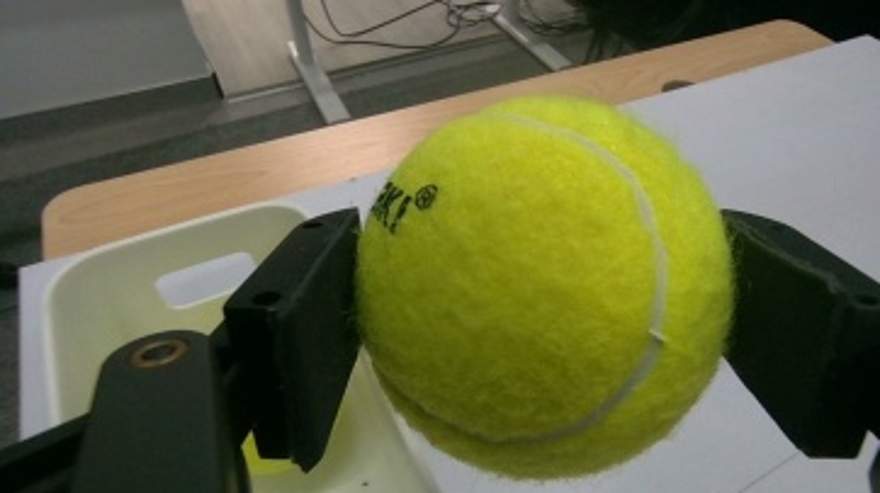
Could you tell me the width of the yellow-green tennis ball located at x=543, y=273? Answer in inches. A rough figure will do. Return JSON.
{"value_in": 2}

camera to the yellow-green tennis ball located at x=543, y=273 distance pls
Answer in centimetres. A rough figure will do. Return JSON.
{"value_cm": 6}

